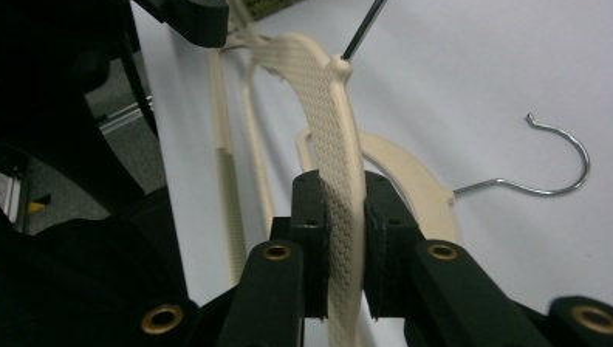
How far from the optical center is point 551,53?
8.77 inches

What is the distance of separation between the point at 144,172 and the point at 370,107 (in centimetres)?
101.1

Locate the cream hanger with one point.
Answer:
(333,132)

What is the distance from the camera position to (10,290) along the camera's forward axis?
0.699 ft

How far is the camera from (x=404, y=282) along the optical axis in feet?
0.238

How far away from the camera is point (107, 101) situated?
128.4cm

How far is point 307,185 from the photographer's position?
3.78 inches

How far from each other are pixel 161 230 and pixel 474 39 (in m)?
0.322

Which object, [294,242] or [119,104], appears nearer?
[294,242]

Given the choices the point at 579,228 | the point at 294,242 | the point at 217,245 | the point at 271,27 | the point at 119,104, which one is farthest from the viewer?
the point at 119,104

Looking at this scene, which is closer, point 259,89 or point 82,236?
point 259,89

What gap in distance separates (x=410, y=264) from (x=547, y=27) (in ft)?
0.829

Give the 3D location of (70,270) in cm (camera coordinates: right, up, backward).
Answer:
(-17.2, -7.1, -24.4)

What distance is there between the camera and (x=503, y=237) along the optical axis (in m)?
0.170

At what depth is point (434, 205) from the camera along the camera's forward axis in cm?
18.3

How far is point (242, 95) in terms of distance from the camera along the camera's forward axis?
0.269 meters

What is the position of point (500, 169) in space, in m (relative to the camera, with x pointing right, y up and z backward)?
(0.110, 0.002, -0.189)

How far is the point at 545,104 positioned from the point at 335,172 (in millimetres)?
183
